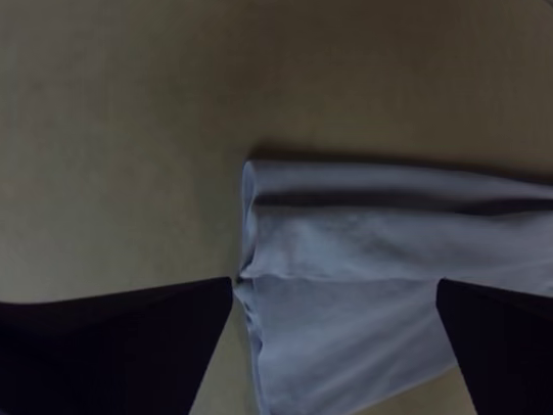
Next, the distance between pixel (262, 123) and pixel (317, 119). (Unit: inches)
1.5 in.
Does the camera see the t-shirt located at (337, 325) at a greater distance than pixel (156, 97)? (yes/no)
Yes.
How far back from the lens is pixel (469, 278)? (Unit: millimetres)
272 mm.
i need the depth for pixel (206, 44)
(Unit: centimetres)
18.4 cm.
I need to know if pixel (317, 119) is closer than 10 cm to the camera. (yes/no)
No.
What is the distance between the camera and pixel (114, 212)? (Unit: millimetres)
174 mm.
